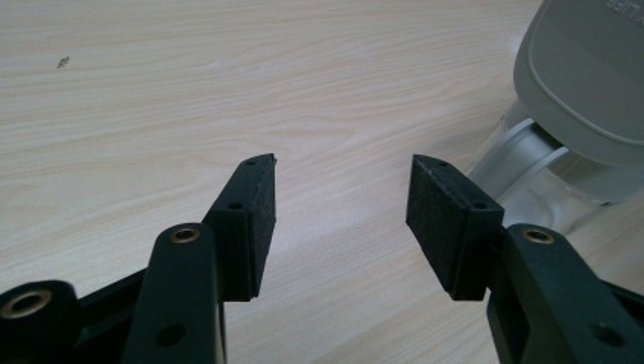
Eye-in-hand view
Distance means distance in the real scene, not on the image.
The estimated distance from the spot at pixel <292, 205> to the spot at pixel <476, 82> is 0.255 m.
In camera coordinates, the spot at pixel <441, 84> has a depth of 0.332 m.
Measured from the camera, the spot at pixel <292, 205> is 0.211 m away.
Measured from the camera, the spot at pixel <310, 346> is 0.163 m away.
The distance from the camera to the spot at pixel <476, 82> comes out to 0.345 m.
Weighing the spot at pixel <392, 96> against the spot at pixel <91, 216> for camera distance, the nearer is the spot at pixel <91, 216>.
